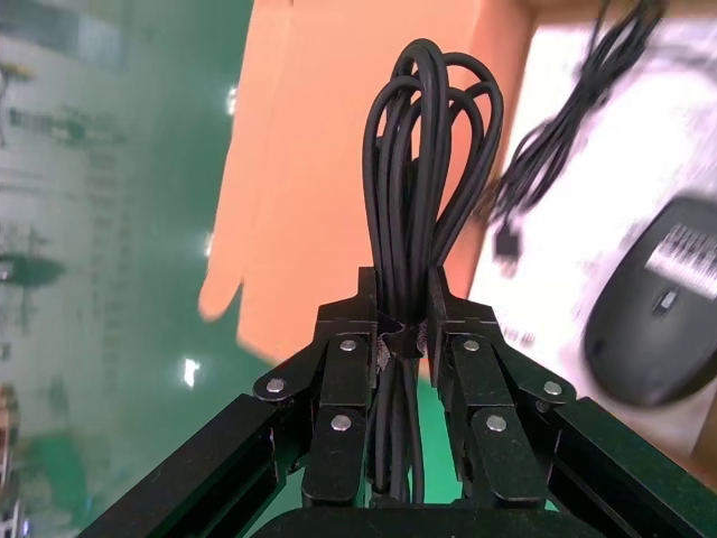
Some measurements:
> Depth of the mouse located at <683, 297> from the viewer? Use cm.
21.9
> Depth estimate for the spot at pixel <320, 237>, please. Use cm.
35.4
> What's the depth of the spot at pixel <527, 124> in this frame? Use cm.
29.1
